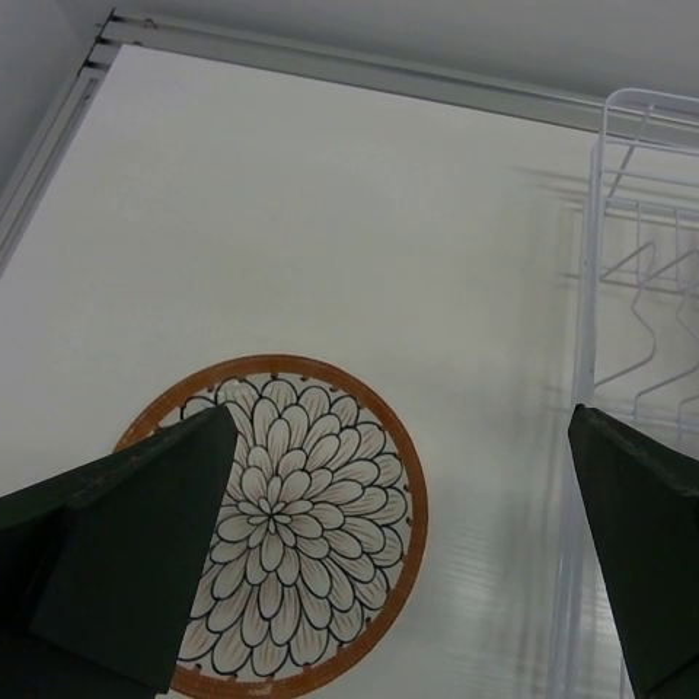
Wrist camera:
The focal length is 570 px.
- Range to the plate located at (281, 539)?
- Approximately 14.4 in.
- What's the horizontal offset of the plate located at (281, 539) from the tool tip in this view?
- 3.3 in left.
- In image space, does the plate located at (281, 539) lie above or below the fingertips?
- Below.
